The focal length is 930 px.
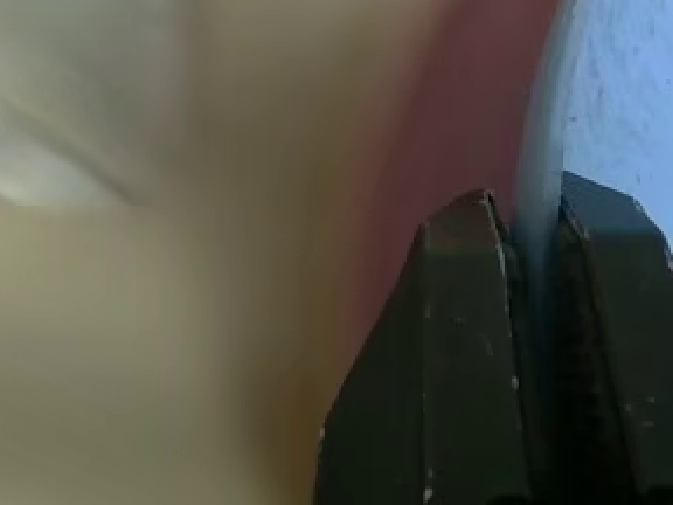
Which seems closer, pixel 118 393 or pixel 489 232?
pixel 489 232

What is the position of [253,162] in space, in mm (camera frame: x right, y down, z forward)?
(-12, -14, 142)

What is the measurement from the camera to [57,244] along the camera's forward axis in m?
0.128

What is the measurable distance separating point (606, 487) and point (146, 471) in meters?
0.077

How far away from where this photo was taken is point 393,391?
0.221ft

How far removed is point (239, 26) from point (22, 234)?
0.154 feet

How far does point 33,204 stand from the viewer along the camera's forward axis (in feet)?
0.417

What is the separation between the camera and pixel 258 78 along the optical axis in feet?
0.478

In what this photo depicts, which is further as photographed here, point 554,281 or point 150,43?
point 150,43

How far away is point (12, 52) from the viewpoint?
0.387 ft

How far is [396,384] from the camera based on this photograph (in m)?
0.068

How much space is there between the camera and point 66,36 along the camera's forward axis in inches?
4.92

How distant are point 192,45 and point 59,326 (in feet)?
0.152

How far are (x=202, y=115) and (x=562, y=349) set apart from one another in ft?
0.263

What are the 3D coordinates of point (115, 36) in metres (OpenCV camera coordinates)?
(-0.031, -0.031, 0.132)

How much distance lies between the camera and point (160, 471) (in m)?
0.127

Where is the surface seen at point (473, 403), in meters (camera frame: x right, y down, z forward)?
(0.010, 0.010, 0.065)

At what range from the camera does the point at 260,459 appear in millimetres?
133

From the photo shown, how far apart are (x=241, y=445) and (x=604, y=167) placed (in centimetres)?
6.2
